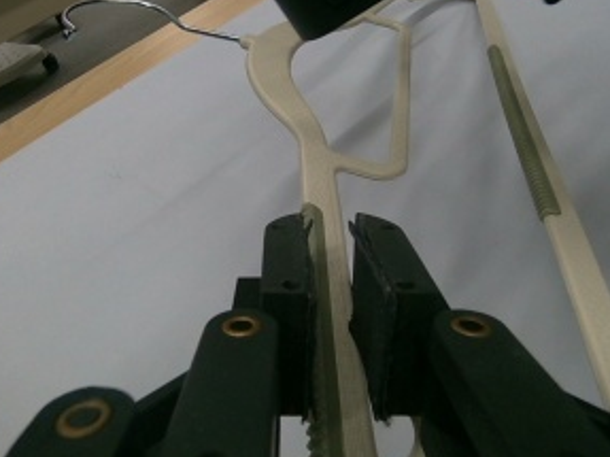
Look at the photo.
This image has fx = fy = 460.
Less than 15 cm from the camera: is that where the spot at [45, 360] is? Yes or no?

no

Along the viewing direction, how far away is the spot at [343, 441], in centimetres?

about 7.8 cm

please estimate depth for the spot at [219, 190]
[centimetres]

about 28.0 cm

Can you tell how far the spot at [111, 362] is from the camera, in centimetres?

about 22.3 cm

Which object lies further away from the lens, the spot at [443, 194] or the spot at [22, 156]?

the spot at [22, 156]

